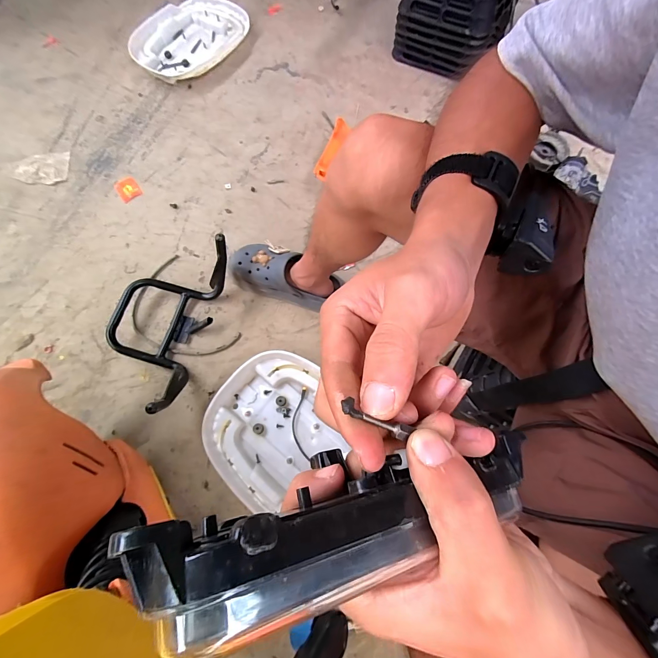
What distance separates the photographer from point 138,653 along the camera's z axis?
0.20 metres

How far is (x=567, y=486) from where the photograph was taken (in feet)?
1.08

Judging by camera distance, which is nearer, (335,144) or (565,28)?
(565,28)

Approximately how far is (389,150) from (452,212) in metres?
0.13

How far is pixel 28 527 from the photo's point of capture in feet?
0.94

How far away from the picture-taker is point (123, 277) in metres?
0.74

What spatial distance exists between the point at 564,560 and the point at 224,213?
0.84 meters

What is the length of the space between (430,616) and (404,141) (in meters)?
0.32

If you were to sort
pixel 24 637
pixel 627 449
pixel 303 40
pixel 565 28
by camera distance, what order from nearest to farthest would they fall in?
1. pixel 24 637
2. pixel 565 28
3. pixel 627 449
4. pixel 303 40

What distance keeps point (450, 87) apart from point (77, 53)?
1147 millimetres

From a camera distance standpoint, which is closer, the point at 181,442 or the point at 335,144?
the point at 181,442

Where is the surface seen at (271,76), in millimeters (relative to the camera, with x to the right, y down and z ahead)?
(-174, -758, 936)

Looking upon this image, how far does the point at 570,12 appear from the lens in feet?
0.68

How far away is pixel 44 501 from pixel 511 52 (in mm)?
551

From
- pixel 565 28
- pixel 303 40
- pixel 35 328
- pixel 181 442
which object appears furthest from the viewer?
pixel 303 40

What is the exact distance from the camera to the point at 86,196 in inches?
32.20

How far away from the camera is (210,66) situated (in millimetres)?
912

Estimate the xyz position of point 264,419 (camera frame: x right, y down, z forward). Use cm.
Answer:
(-12.9, 18.0, 64.3)

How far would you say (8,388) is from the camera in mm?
364

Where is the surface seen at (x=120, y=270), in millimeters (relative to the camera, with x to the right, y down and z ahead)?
(-493, -139, 750)

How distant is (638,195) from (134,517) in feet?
1.96

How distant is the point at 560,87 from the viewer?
0.23 metres

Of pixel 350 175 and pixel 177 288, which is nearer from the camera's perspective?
pixel 350 175
